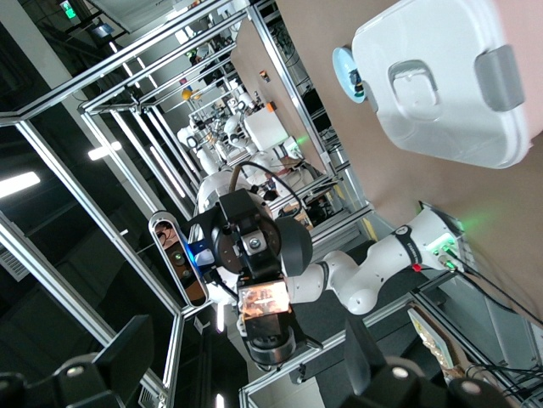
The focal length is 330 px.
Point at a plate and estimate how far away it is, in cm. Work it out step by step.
Location: (342, 55)
Edges: (338, 47), (356, 102)
Span in the image = √((356 − 338)² + (102 − 47)²) = 58 px
Real span ≈ 18.0 cm
Distance = focal length × real span / span in the image = 330 × 18.0 / 58 = 102.4 cm
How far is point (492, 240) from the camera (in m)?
0.802
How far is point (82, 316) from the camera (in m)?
1.038
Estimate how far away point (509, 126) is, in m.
0.360
